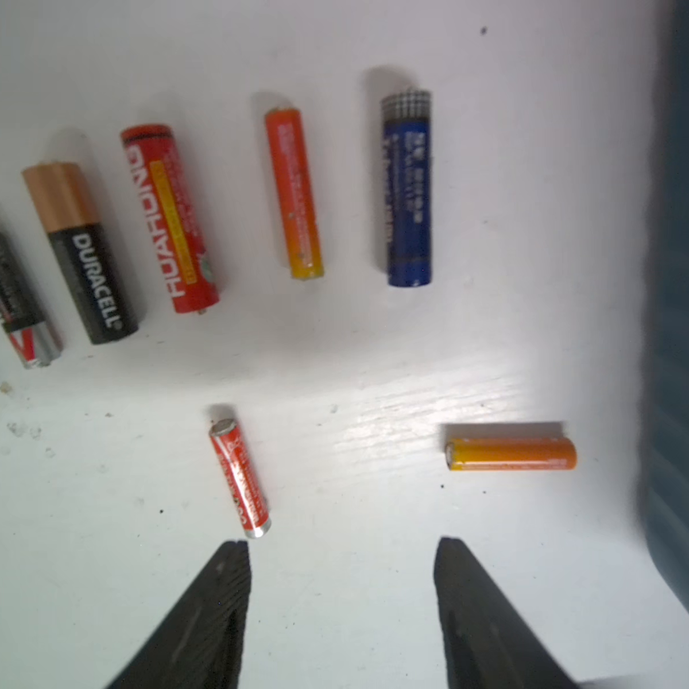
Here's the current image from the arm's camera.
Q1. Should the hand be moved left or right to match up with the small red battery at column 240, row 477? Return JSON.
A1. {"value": "left"}

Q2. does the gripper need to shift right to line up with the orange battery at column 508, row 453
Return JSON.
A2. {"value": true}

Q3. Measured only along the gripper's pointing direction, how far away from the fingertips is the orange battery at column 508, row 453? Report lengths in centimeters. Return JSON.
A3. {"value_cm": 4.0}

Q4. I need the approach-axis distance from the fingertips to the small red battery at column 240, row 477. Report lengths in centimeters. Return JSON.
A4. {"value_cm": 3.8}

